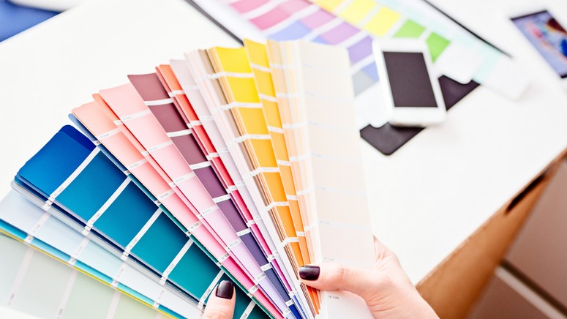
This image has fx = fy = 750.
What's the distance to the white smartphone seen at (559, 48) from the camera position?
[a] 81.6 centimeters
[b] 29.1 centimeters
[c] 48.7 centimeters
a
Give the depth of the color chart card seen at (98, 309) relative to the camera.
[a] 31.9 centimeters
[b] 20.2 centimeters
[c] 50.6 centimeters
c
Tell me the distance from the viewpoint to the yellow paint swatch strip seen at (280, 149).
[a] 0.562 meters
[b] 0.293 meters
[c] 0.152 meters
a
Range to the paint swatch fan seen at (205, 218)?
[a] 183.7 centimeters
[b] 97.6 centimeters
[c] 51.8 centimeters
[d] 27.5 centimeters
c
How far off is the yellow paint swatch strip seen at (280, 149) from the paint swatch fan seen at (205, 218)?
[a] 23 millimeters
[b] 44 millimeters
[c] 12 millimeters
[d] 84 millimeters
d
